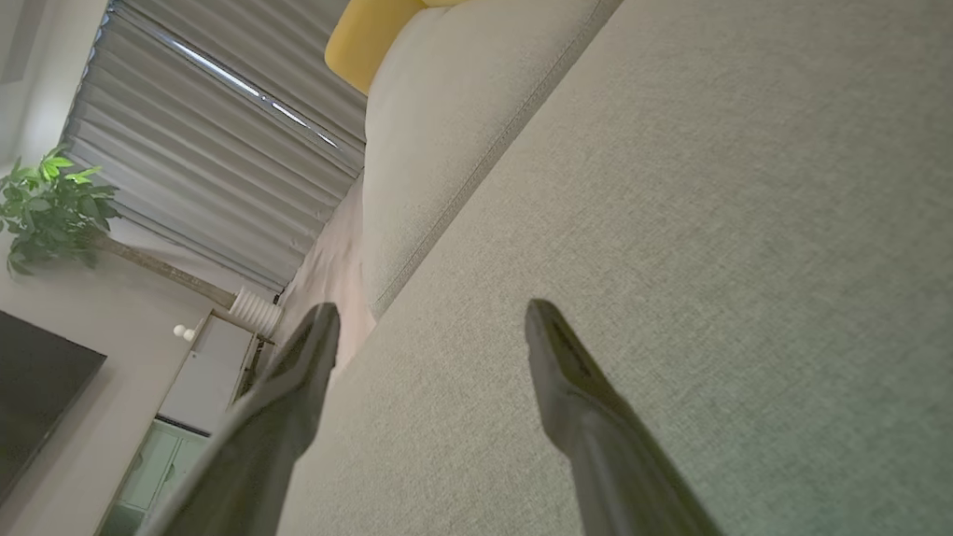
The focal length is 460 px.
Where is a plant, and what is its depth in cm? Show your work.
Position in the image: (53, 207)
Edges: (45, 156), (58, 257)
Size in pixels = sqrt((58 - 45)^2 + (257 - 156)^2) = 102 px
Physical size ≈ 65.7 cm
Distance = focal length * physical size / size in pixels = 460 * 65.7 / 102 = 296.3 cm
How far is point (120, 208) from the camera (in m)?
3.738
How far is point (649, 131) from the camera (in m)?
0.239
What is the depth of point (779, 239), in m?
0.155
